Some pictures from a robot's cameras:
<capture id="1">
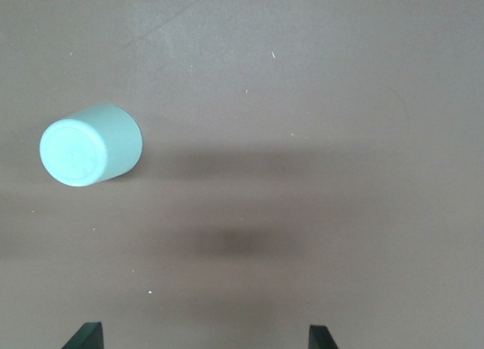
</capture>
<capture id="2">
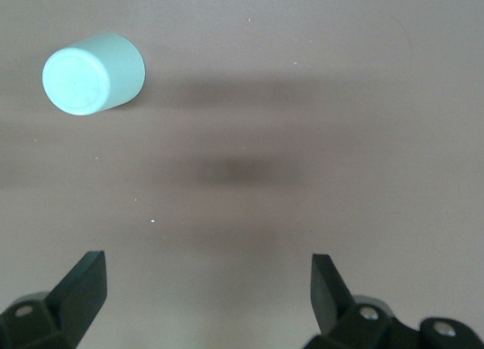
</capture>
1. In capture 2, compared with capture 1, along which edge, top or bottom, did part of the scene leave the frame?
Top.
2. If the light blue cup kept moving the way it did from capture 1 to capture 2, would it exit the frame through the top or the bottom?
The top.
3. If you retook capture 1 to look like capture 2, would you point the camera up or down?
Down.
